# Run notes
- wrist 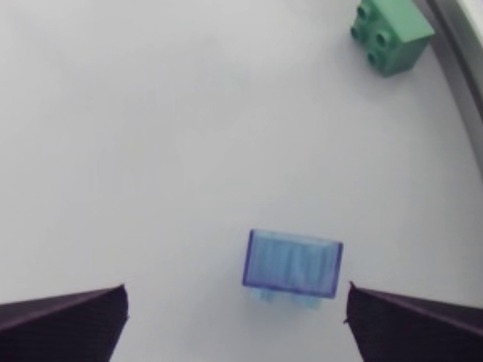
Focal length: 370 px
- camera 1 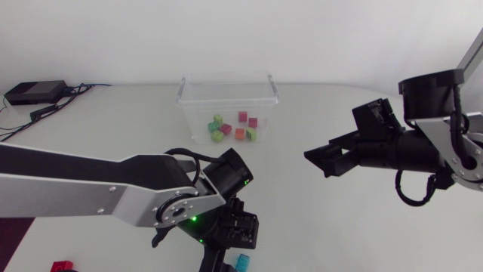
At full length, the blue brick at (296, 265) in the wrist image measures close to 3.1cm.
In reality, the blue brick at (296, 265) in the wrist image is 1.9cm wide.
